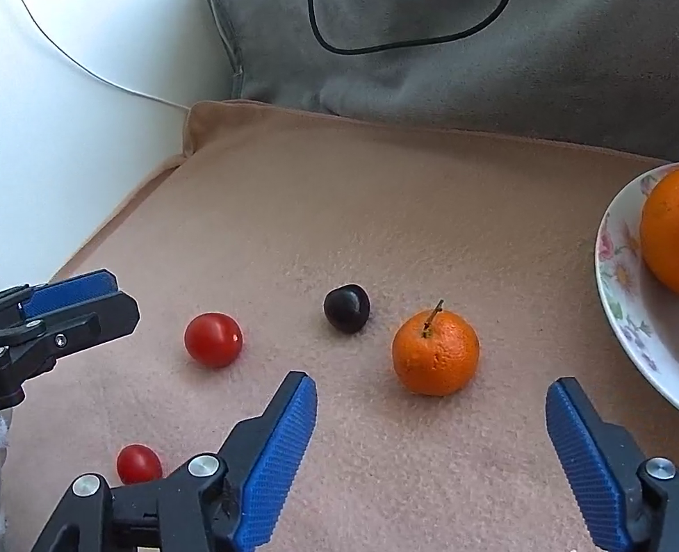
estimated 3D distance, the spot at x=113, y=153 to the spot at x=591, y=386	44.7 centimeters
estimated 3D distance, the spot at x=485, y=455 to the spot at x=673, y=256	11.4 centimeters
estimated 3D distance, the spot at x=485, y=302 to the spot at x=203, y=49	40.8 centimeters
the spot at x=203, y=49 depth	41.4 centimeters
